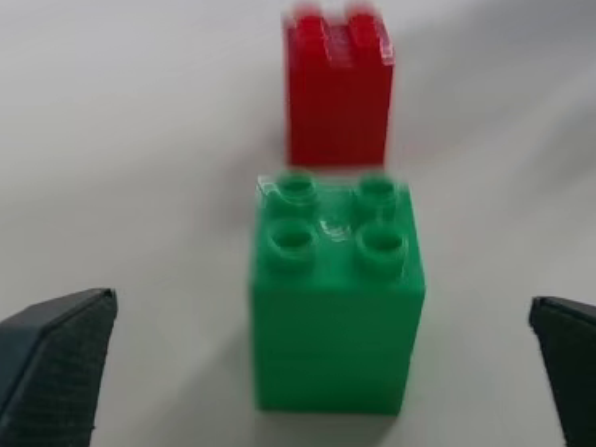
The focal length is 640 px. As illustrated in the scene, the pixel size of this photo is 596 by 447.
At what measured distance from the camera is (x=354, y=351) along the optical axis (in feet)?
0.388

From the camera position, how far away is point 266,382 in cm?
12.4

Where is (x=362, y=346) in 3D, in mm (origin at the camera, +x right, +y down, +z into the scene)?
(12, 23, 117)

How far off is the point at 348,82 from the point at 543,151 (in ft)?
0.213

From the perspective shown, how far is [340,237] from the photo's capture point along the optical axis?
4.72 inches

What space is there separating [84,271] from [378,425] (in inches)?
3.37

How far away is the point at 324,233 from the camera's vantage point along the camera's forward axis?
0.121 m

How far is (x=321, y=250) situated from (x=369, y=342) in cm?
1.9

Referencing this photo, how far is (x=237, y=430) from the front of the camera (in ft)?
0.404

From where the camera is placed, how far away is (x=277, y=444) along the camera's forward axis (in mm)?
121

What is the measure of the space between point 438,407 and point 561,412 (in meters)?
0.034

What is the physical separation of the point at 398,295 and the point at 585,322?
0.031 metres

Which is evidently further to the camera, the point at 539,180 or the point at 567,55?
the point at 567,55

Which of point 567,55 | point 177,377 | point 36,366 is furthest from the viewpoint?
point 567,55

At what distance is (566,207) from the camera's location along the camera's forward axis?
0.175m

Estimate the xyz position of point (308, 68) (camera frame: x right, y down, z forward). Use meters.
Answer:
(0.003, -0.044, 0.182)

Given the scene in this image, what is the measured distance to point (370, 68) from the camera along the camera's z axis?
181mm

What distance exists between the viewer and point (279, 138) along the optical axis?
0.208 m

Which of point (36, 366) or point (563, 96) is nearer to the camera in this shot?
point (36, 366)

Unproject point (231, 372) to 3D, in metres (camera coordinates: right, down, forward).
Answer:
(-0.014, 0.032, 0.134)

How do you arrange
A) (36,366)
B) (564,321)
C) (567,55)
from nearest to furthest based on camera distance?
1. (36,366)
2. (564,321)
3. (567,55)

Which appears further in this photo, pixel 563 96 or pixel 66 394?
pixel 563 96
